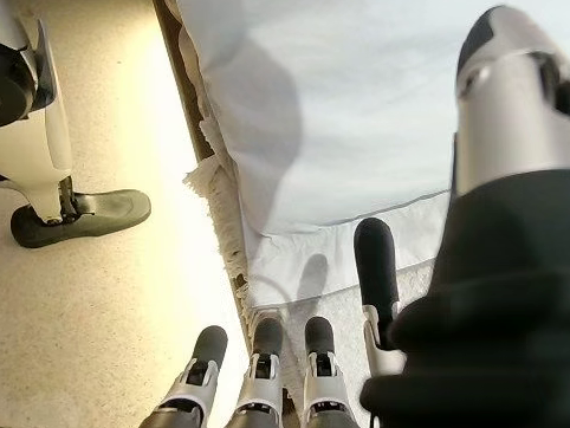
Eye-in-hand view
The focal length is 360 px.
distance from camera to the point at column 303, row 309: 28.0 centimetres
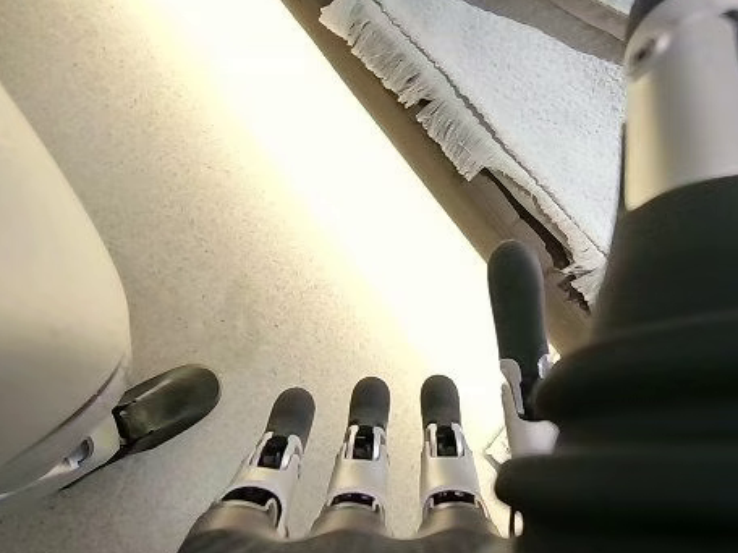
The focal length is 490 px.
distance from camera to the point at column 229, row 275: 62.6 centimetres
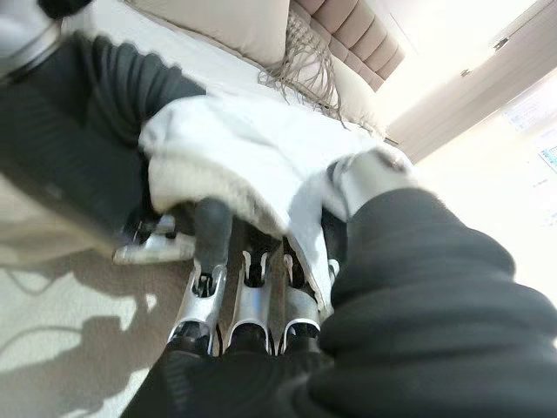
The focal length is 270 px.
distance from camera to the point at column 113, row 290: 29.2 centimetres
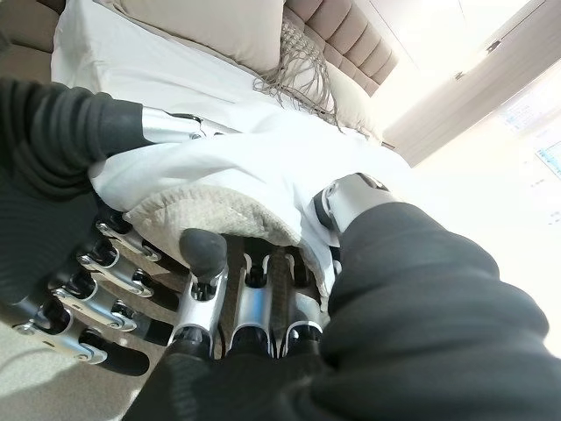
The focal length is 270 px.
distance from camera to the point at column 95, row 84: 55.0 centimetres
